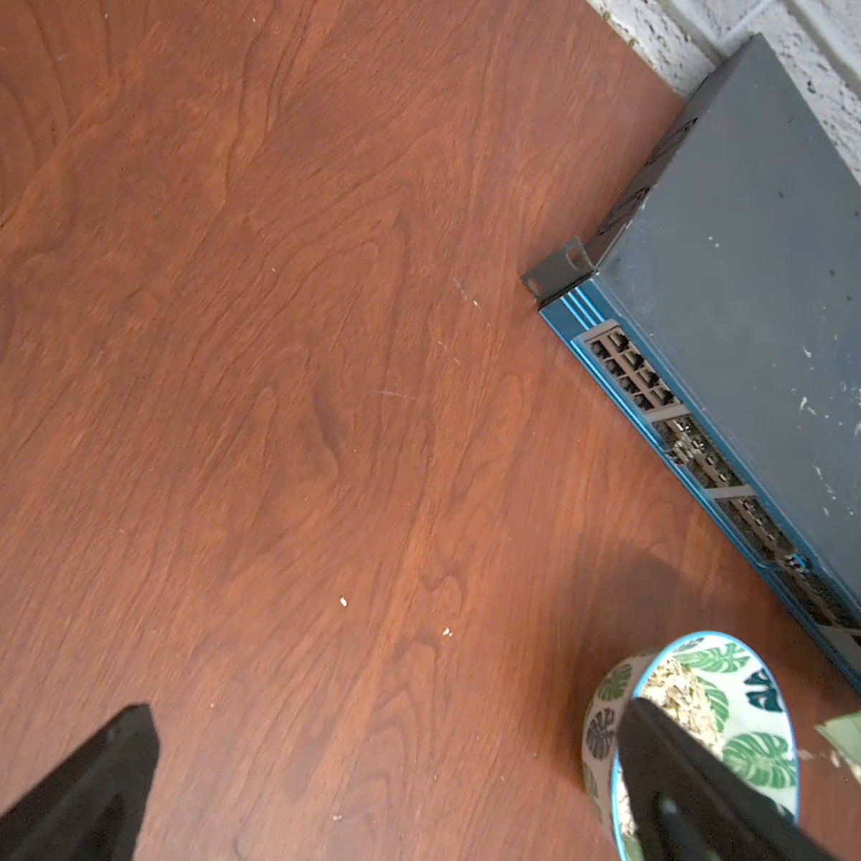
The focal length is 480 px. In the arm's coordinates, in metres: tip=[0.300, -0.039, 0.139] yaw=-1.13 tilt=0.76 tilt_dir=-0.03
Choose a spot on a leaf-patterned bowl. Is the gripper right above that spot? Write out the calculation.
Leaf-patterned bowl: pixel (743, 692)
Where the gripper would land: (277, 623)
Offset right in the image ≈ 0.232 m
Offset up in the image ≈ -0.040 m
Image right, in the arm's axes = (cos(yaw), sin(yaw)) = (cos(-1.13), sin(-1.13)) = (0.427, -0.904)
Image up, in the arm's axes = (-sin(yaw), cos(yaw)) = (0.904, 0.427)
Move = offset right × image right + offset up × image up = 0.232 × (0.427, -0.904) + (-0.040) × (0.904, 0.427) = (0.063, -0.227) m
Target = tip + move = (0.300, -0.039) + (0.063, -0.227) = (0.363, -0.266) m
Length of the move = √(0.063² + (-0.227)²) = 0.236 m
Lined up (within 0.02 m)? 0.236 ≥ 0.02, so no
